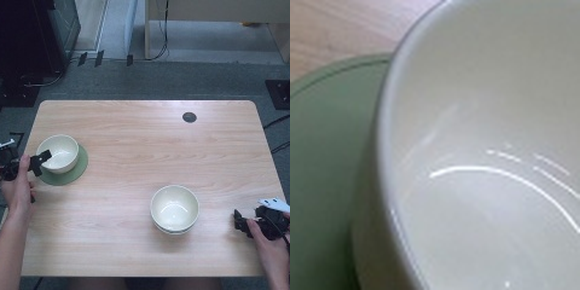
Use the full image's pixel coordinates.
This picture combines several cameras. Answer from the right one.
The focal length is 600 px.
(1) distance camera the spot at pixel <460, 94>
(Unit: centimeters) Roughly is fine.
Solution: 17 cm
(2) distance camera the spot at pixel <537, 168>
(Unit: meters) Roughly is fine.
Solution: 0.19 m
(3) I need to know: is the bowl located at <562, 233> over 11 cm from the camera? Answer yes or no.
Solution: yes
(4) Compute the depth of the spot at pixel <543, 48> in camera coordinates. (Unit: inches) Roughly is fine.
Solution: 7 in
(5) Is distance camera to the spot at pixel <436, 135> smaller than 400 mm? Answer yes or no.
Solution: yes
